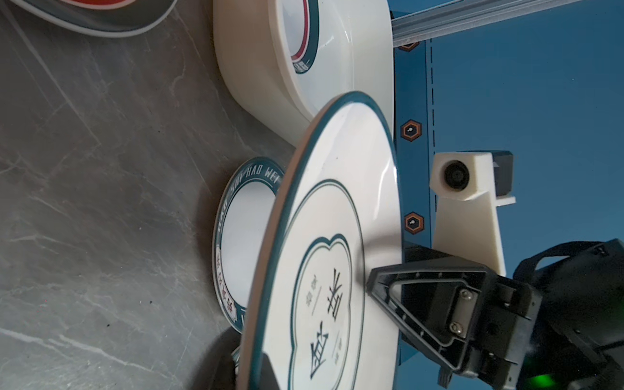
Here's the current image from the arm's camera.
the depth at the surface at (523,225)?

72.0 cm

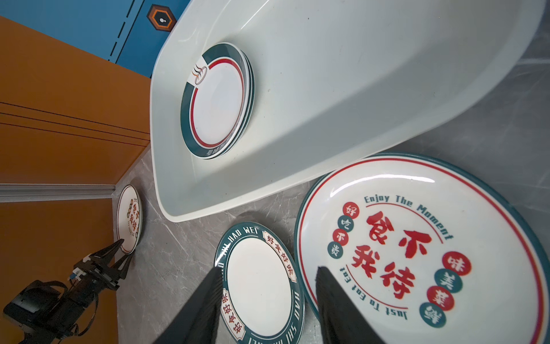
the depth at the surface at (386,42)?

21.6 cm

